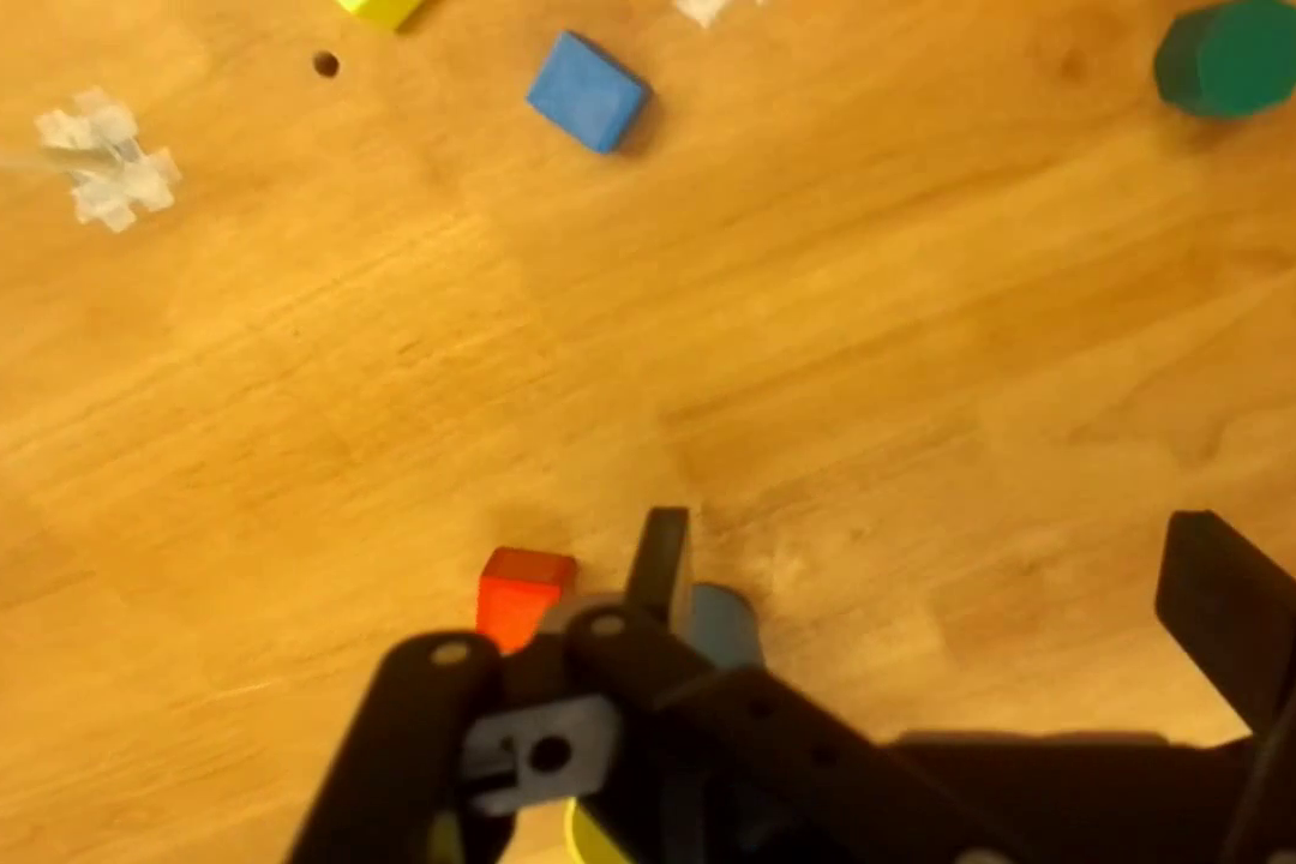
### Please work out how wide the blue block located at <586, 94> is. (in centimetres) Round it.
4 centimetres.

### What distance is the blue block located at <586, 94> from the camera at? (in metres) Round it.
0.31 metres.

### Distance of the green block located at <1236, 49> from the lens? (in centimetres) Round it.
30 centimetres.

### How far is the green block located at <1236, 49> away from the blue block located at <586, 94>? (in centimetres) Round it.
22 centimetres.

